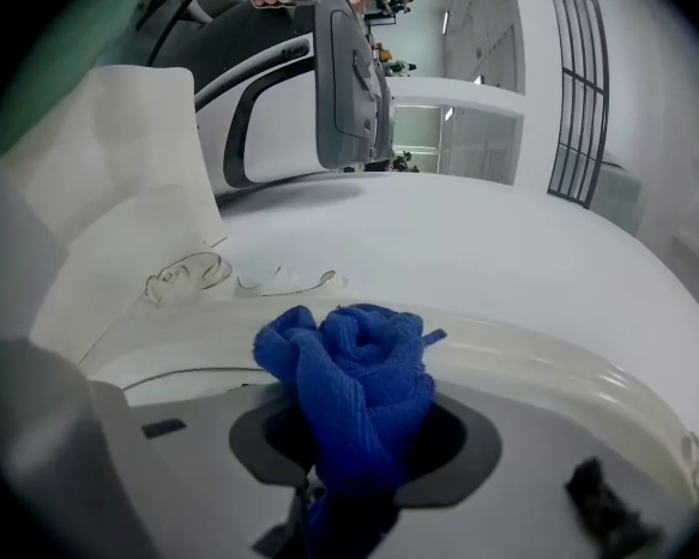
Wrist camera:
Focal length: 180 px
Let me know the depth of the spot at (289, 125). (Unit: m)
0.395m, roughly.

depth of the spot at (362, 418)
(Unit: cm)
That's 5.9cm.

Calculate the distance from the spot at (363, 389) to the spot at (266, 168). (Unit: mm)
Estimated: 665mm.

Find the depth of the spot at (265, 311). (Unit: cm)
Roughly 13.1cm from the viewpoint.

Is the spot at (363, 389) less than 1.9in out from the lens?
no

